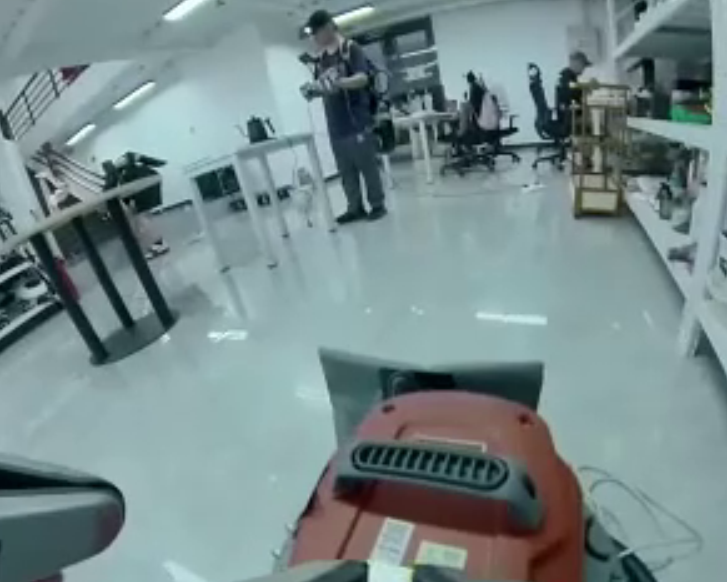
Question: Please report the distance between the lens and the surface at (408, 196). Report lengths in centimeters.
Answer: 374.5 cm

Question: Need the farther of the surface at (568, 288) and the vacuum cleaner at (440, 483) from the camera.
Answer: The surface at (568, 288)

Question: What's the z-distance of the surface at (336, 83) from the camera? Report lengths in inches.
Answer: 105.5 in

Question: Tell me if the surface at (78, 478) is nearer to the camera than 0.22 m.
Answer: Yes

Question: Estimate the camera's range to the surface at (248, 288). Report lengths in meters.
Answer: 2.217 m

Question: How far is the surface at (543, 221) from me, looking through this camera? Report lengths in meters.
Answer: 2.248 m

